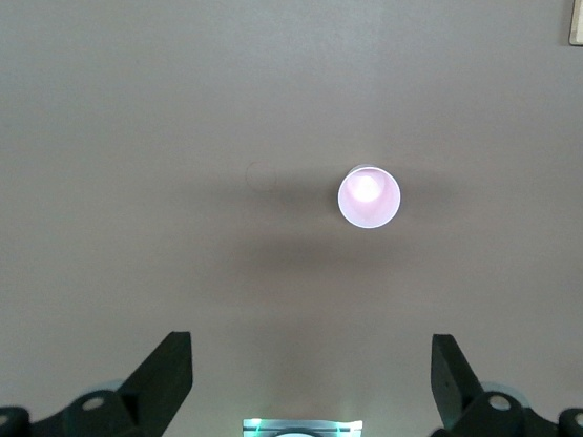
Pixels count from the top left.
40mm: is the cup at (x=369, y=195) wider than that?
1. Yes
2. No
1.
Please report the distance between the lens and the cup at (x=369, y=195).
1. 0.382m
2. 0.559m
2.
